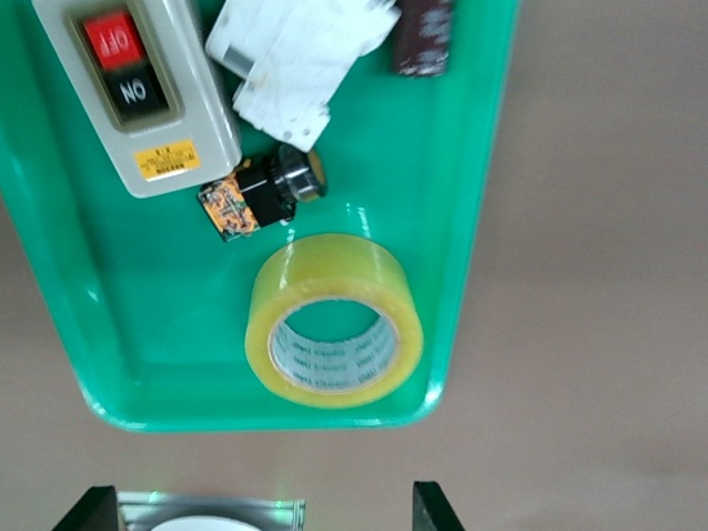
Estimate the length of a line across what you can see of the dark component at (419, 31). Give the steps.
Real span ≈ 2.4 cm
Edges: (396, 30), (448, 34)
Span in the image = √((448 - 396)² + (34 - 30)²) = 52 px
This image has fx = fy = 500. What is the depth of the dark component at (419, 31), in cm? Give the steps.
Distance from the camera = focal length · real span / span in the image = 500 · 2.4 / 52 = 23.1 cm
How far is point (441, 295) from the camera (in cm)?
32.7
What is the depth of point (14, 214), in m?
0.279
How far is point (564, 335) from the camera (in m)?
0.371
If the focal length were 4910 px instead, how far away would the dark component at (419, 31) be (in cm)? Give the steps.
Distance from the camera = focal length · real span / span in the image = 4910 · 2.4 / 52 = 226.6 cm
